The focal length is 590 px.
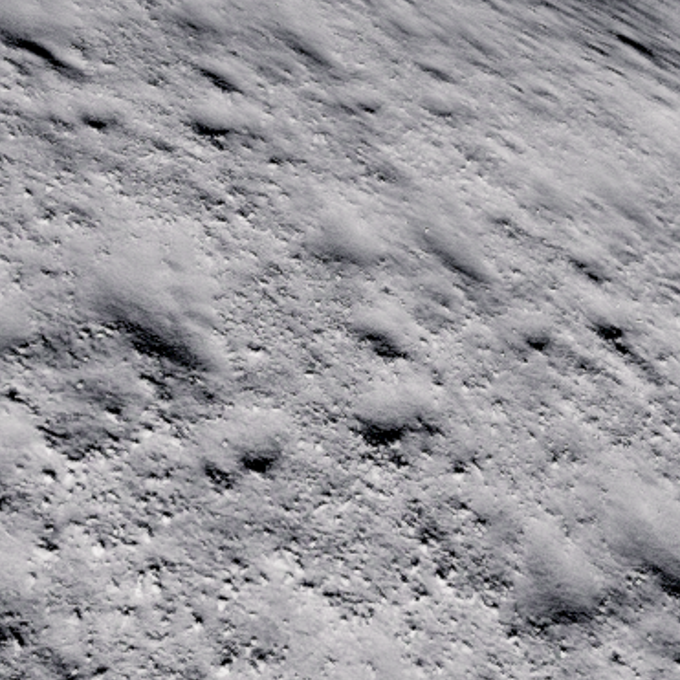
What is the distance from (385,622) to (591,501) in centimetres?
296

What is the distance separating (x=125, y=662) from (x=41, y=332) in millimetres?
2617

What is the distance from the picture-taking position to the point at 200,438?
16.4 ft

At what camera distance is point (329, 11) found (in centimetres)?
968

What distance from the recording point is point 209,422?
5100 millimetres

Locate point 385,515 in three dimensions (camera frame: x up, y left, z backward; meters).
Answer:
(-1.58, -0.37, -5.52)

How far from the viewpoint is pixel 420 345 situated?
678 centimetres

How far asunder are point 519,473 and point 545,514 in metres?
0.44

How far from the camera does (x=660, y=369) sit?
8578mm

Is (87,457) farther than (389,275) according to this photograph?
No

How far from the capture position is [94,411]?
4.64 meters

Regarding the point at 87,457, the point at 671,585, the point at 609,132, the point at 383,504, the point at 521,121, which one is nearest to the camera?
the point at 87,457

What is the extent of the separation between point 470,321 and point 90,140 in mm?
4863

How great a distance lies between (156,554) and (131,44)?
6.16 m

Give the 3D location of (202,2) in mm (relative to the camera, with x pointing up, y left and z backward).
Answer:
(5024, 2063, -8239)

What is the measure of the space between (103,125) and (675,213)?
31.6 ft

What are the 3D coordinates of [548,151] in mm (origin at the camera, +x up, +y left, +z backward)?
(3177, -3393, -10199)

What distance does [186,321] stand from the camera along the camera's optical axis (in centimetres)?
546

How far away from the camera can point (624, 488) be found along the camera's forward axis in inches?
283

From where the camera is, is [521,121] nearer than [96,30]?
No

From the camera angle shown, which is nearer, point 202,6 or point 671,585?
point 671,585

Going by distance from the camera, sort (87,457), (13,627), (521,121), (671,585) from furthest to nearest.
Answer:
(521,121), (671,585), (87,457), (13,627)

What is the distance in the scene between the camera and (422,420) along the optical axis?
6262mm
